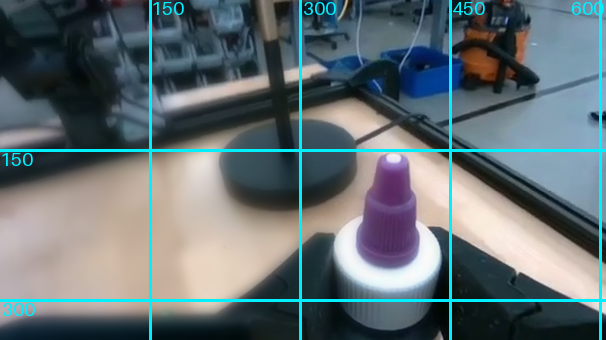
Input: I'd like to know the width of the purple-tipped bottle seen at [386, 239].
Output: 0.4 in.
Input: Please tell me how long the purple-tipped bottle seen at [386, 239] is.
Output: 1.0 in.
